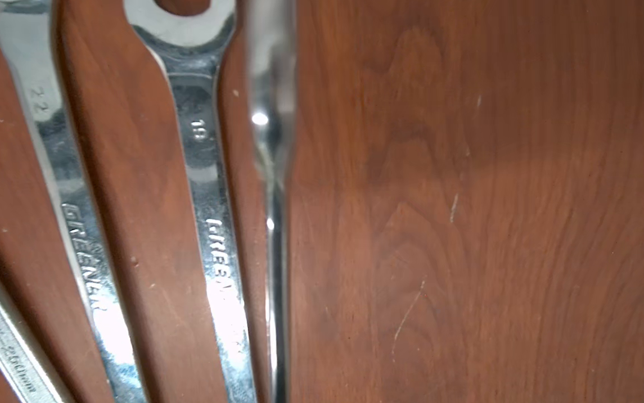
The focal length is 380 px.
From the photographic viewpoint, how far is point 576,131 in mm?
139

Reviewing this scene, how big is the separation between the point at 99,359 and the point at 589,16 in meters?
0.228

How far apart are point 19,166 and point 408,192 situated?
5.96 inches

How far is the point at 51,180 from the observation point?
0.442 ft

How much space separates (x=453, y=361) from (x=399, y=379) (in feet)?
0.081

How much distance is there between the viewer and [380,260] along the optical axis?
0.496 ft

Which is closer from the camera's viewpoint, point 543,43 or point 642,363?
point 543,43

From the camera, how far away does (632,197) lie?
145mm

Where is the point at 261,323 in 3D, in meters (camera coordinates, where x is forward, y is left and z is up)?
(0.157, 0.027, -0.049)

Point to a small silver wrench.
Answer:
[275,199]

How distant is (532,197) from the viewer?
145 mm

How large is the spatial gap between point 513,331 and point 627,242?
0.164ft

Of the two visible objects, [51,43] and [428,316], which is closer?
[51,43]

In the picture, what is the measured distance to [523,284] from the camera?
0.155m

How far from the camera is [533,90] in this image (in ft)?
0.444

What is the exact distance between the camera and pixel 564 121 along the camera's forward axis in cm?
13.8

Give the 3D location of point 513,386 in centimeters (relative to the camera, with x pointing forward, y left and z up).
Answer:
(16.9, -8.4, -7.7)
